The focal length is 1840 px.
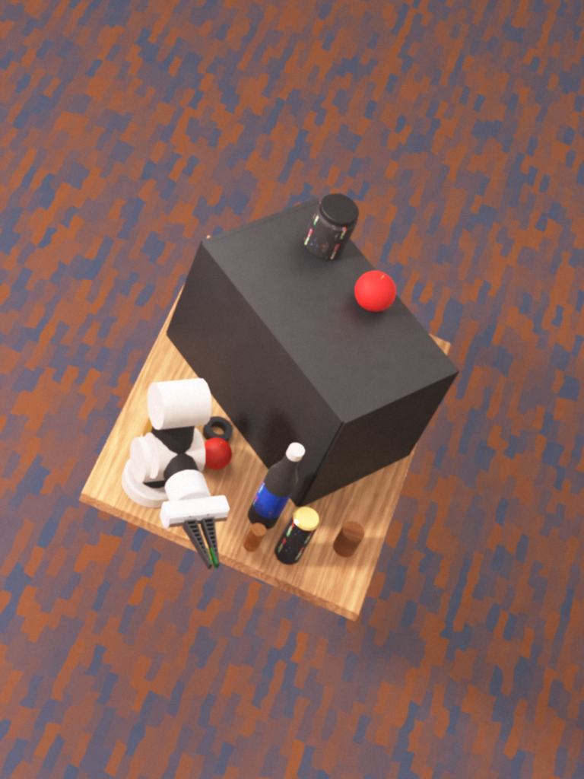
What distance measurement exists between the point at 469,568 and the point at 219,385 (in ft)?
3.853

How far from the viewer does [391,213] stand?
17.313 feet

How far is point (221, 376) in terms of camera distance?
367.4 cm

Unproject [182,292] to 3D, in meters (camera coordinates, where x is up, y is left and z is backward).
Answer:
(0.193, 0.218, -3.680)

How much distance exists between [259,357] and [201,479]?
0.297m

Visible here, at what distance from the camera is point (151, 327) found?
4766 mm

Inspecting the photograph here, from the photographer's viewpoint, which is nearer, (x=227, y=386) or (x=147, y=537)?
(x=227, y=386)

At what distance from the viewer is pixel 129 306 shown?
478.5 cm

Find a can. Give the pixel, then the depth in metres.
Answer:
(296, 535), 3.453 metres

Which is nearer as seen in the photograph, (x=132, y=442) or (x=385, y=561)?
(x=132, y=442)

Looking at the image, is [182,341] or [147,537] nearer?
[182,341]

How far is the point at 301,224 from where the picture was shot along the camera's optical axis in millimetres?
3674

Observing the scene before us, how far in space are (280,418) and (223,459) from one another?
14.0 centimetres

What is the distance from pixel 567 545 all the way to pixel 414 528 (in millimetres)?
418

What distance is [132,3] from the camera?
5488 mm

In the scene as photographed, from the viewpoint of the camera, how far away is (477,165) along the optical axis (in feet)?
18.063

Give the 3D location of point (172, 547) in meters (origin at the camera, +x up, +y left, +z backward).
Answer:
(-0.375, 0.283, -4.382)

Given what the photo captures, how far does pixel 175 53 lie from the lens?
213.06 inches
